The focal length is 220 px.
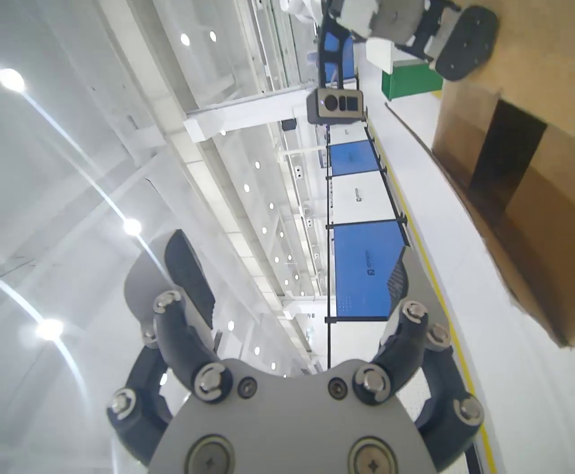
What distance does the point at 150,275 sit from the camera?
3.18 inches

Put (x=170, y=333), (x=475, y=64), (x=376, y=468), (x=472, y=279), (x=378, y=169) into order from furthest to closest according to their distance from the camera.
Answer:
1. (x=378, y=169)
2. (x=472, y=279)
3. (x=475, y=64)
4. (x=170, y=333)
5. (x=376, y=468)

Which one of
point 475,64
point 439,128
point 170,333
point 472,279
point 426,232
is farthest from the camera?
point 426,232

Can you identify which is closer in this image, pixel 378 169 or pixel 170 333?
pixel 170 333

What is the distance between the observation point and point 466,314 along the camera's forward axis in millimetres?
1666

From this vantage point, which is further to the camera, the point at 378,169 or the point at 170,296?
the point at 378,169

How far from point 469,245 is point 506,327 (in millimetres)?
613

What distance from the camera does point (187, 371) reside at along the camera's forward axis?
6.2cm

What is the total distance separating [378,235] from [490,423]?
210.6 centimetres

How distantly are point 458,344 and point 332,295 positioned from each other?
1.256 metres

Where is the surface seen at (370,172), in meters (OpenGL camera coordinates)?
(1.390, 1.174, -3.864)

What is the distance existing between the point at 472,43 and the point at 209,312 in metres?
0.290

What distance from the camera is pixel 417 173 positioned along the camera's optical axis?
2465mm

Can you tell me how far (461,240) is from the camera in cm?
167.8

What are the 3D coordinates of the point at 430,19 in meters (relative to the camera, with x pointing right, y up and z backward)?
(0.125, 0.200, -0.175)

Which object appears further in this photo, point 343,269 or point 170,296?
point 343,269

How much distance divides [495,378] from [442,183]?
1553 millimetres

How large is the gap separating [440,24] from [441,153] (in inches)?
6.86

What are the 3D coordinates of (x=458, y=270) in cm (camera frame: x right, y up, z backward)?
(138.9, -28.6, -176.4)

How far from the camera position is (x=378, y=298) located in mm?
2361

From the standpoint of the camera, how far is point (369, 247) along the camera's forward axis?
9.296 ft

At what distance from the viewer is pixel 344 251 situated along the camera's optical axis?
9.439ft

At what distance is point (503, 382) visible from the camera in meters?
1.211
